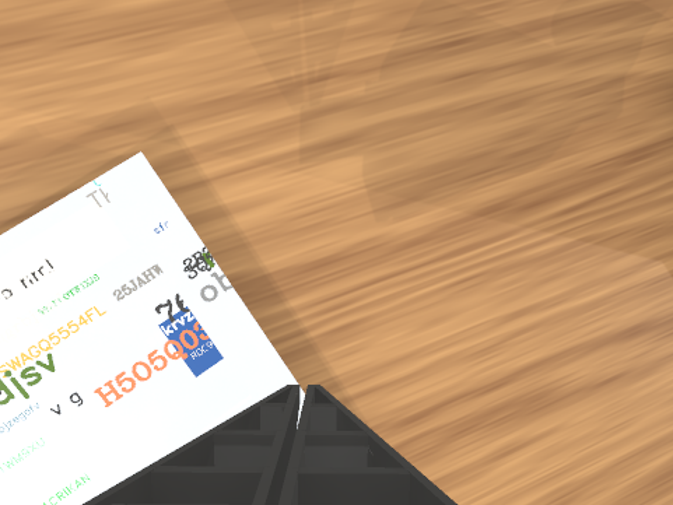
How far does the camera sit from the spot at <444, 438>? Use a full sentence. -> The spot at <444, 438> lies at roughly 249 millimetres from the camera.
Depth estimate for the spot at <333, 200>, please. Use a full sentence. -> The distance from the camera to the spot at <333, 200> is 222 millimetres.
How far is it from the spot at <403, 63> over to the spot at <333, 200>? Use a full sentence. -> The direct distance between the spot at <403, 63> and the spot at <333, 200> works out to 57 millimetres.
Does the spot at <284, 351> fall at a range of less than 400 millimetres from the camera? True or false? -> true
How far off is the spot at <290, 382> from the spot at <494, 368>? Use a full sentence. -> The distance of the spot at <494, 368> from the spot at <290, 382> is about 91 millimetres.
